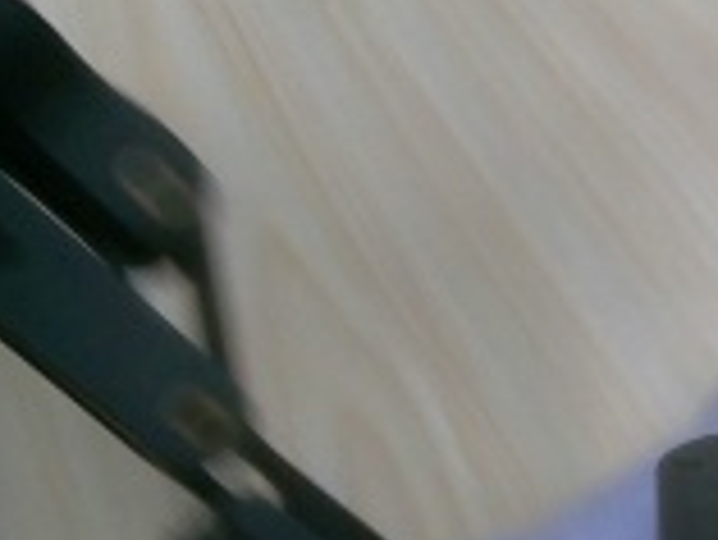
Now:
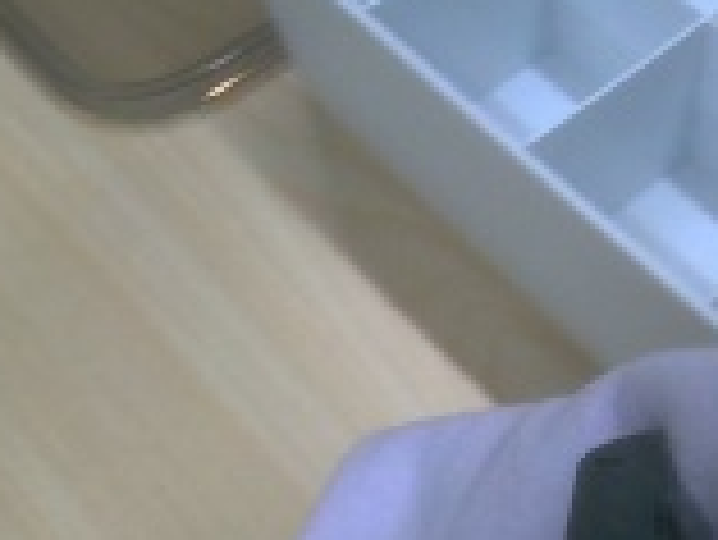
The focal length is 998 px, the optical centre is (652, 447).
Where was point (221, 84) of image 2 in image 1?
out of view
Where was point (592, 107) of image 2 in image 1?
out of view
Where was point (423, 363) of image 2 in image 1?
out of view
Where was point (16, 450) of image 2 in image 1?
out of view
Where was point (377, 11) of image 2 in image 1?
out of view
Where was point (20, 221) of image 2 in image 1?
out of view
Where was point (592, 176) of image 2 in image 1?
out of view
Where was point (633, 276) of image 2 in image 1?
out of view
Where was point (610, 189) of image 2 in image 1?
out of view
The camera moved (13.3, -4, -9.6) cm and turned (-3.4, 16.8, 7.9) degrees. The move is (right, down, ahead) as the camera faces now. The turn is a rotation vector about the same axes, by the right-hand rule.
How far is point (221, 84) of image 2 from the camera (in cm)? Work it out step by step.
Same point in image 1: out of view, so can't triangulate
Estimated depth ≈ 31.3 cm
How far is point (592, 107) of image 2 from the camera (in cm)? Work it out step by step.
Same point in image 1: out of view, so can't triangulate
Estimated depth ≈ 24.9 cm
